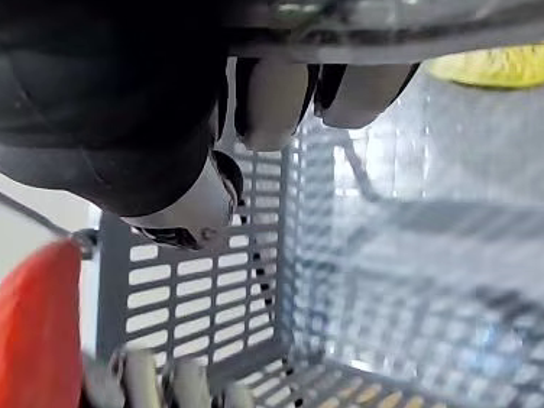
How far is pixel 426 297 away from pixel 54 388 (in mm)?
296

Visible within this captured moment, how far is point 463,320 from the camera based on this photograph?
1.055ft

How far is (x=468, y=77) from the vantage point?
31.2 cm

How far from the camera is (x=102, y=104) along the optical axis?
0.188 feet

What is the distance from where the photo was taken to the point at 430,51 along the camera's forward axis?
73mm

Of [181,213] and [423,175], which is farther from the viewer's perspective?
[423,175]

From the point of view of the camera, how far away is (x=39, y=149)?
0.07m

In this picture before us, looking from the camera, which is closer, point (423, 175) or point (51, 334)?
point (51, 334)

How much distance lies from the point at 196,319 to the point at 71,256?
21.5 cm

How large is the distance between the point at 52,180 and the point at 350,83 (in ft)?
0.20

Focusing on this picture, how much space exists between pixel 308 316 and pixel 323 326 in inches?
0.54

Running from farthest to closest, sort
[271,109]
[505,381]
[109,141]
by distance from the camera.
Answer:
[505,381], [271,109], [109,141]

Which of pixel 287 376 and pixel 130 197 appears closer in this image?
pixel 130 197

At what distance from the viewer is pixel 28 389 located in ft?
0.25

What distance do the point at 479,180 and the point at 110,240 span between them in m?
0.24

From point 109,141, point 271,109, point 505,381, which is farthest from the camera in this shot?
point 505,381

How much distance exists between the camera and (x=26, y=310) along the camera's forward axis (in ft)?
0.28

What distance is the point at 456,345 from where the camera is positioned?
32.3cm

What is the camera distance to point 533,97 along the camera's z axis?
0.30m

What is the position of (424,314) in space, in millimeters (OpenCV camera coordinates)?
(104, 77, 335)

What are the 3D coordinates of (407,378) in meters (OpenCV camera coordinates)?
(0.092, 0.122, 0.336)

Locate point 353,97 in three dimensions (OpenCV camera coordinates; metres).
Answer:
(0.016, -0.022, 0.093)

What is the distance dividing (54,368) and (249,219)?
273 mm
